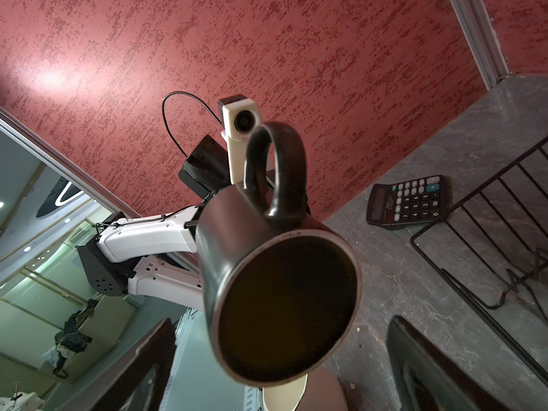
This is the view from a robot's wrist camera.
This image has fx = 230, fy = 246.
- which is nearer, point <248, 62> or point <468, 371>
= point <468, 371>
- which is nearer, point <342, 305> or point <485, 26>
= point <342, 305>
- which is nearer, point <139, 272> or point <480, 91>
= point <139, 272>
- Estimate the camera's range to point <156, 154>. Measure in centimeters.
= 67.8
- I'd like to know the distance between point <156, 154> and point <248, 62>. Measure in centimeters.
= 35.8
